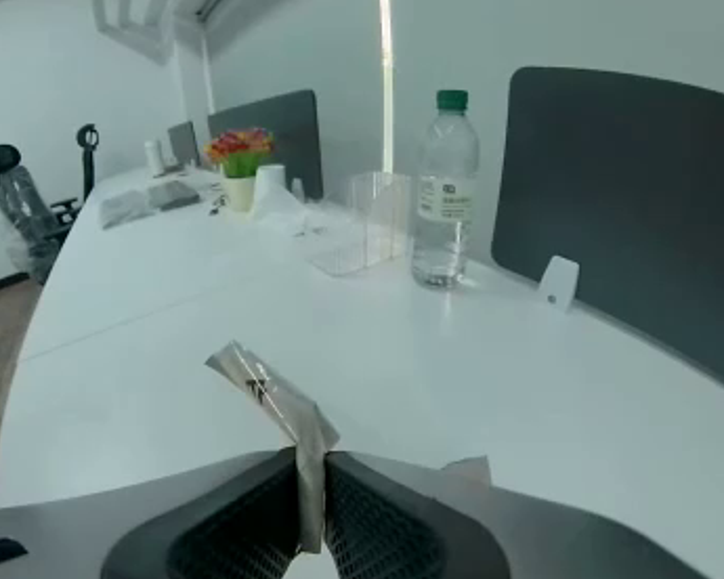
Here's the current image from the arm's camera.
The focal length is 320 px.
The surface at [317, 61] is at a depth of 97 cm.
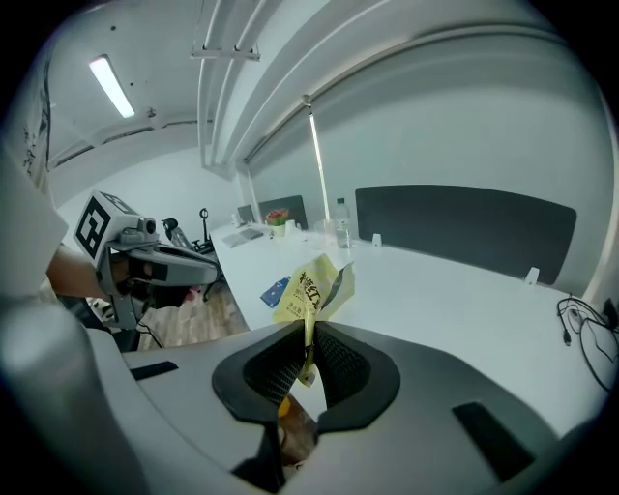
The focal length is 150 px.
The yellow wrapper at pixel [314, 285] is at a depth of 12 cm.
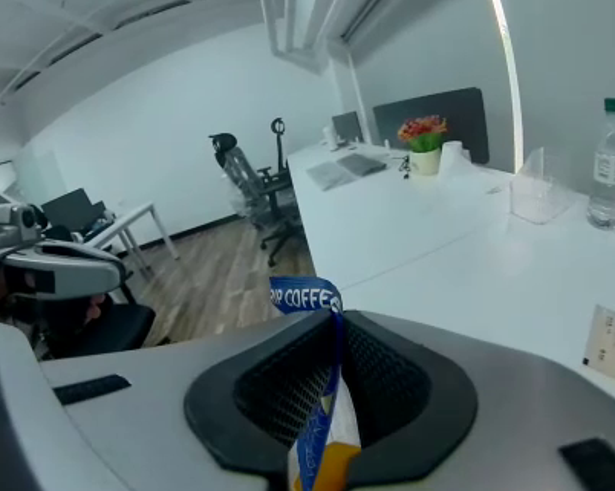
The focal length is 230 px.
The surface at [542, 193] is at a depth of 29 cm.
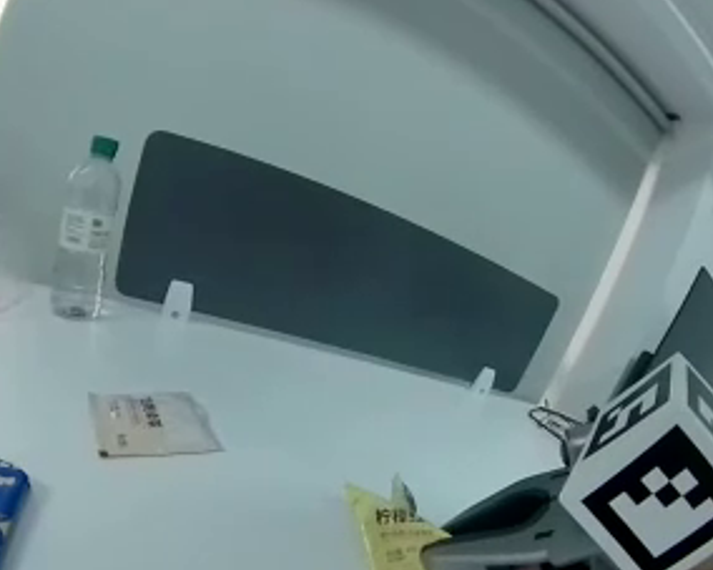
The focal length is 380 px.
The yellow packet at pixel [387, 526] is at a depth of 22 cm.
